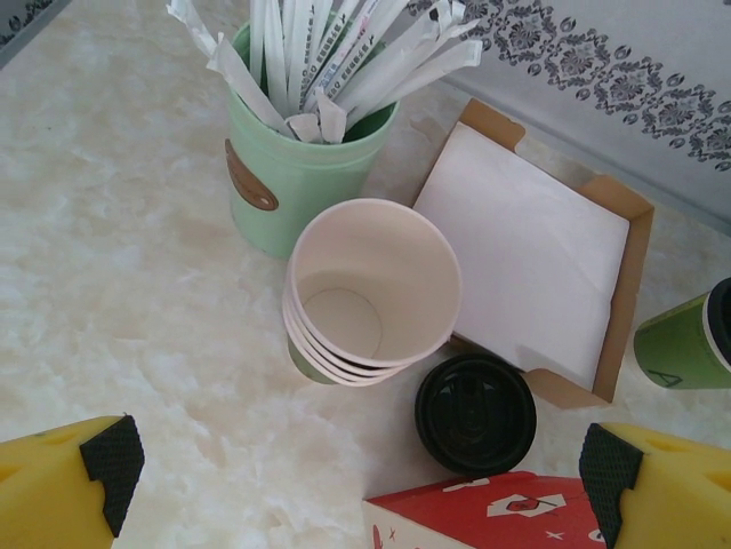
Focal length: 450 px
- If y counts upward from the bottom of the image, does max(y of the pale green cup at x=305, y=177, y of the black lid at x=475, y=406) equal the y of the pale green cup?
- yes
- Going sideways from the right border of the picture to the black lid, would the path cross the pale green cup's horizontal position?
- no
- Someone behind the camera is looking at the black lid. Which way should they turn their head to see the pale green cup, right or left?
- left
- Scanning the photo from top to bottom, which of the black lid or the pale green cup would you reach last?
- the black lid
